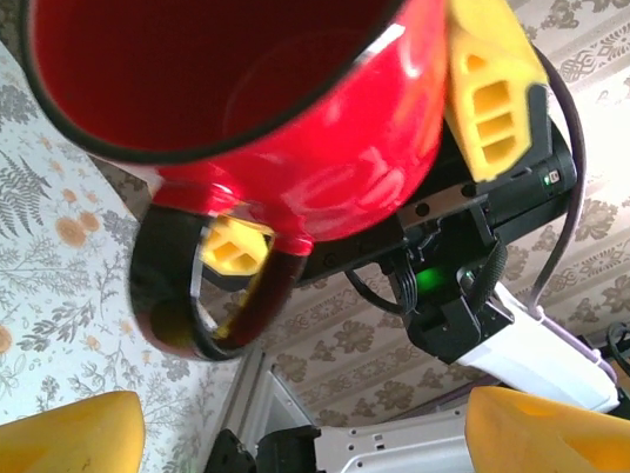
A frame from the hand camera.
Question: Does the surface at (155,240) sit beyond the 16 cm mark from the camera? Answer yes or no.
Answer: no

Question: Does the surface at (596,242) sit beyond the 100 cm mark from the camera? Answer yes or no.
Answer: no

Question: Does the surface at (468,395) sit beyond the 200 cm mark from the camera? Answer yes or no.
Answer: no

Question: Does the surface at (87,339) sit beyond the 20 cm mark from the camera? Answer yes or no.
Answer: yes

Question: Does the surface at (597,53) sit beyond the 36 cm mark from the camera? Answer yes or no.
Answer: yes

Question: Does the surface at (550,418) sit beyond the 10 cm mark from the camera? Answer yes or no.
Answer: no

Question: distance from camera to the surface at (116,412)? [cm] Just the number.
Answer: 8.0

